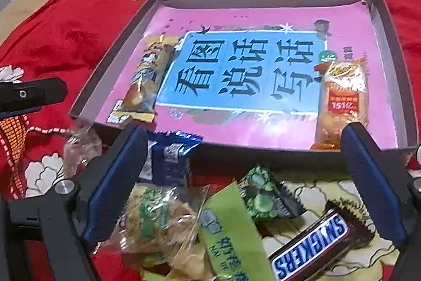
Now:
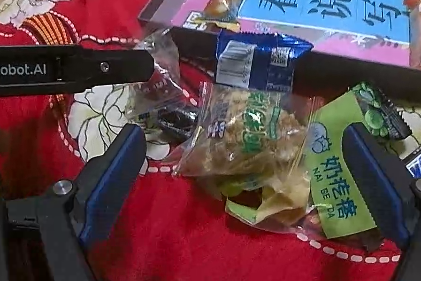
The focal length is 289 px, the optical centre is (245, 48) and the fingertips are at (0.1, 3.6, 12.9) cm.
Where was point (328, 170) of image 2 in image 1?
[224, 247]
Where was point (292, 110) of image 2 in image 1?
[186, 200]
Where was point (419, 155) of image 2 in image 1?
[311, 233]
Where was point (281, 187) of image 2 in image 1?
[178, 263]
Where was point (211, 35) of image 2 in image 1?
[123, 131]
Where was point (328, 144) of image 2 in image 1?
[220, 227]
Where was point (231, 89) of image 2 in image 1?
[133, 185]
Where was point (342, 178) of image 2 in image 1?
[235, 255]
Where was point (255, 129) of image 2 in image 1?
[147, 220]
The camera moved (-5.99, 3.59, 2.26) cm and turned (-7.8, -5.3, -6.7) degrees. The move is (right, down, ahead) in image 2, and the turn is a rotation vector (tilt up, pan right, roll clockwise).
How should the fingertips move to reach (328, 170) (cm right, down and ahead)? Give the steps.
Match in image 1: (224, 247)
Lens distortion: too large to triangulate
Estimated depth ≈ 14.9 cm
Right of the camera ≈ 4.7 cm
Down from the camera ≈ 6.9 cm
Offset = (right, down, depth) - fingertips = (4.7, 6.9, 14.9) - (0.1, 3.6, 12.9) = (4.6, 3.3, 2.0) cm
Between the fingers? no
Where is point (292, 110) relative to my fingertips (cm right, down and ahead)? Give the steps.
Match in image 1: (186, 200)
Lens distortion: too large to triangulate
Estimated depth ≈ 15.5 cm
Right of the camera = (x - centre x) × depth / focal length = (292 - 245) × 15.5 / 289 = 2.5 cm
Down from the camera = (y - centre y) × depth / focal length = (110 - 48) × 15.5 / 289 = 3.3 cm
Offset = (right, down, depth) - fingertips = (2.5, 3.3, 15.5) - (0.1, 3.6, 12.9) = (2.4, -0.3, 2.6) cm
Between the fingers? no
